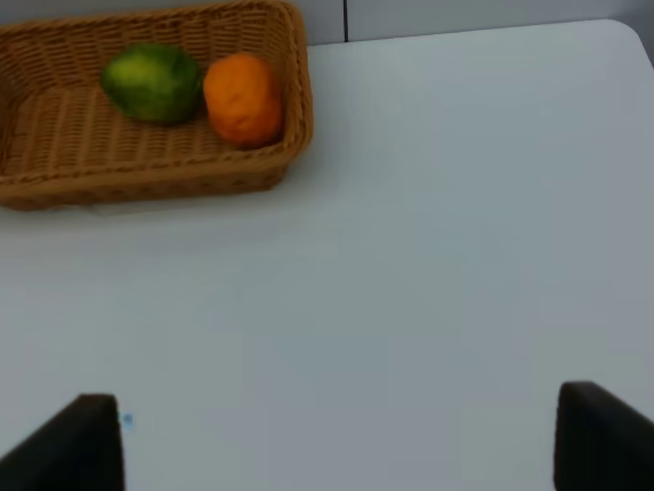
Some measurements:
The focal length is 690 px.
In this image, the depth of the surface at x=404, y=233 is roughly 54.2 centimeters.
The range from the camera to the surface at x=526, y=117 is 60.3 centimeters.
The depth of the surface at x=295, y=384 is 47.5 centimeters.
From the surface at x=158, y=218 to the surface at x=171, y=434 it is 18.3 centimeters.
